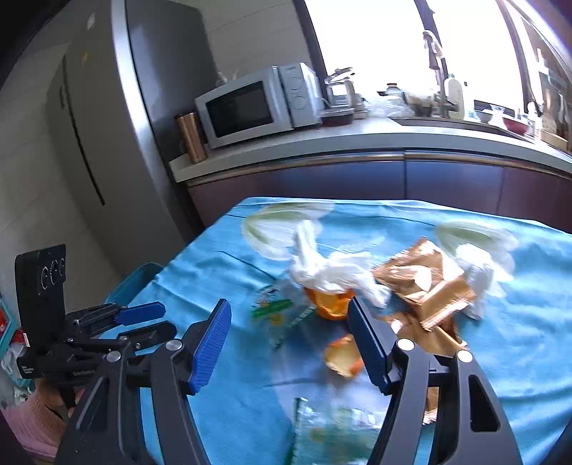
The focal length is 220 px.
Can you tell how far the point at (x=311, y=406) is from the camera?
13.9 cm
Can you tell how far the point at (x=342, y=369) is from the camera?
14.9 cm
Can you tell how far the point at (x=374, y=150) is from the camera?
50.3 cm
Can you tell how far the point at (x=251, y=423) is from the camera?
13.4 cm
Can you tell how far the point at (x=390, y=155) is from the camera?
49.1 cm
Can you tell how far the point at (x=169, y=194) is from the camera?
70.8 cm
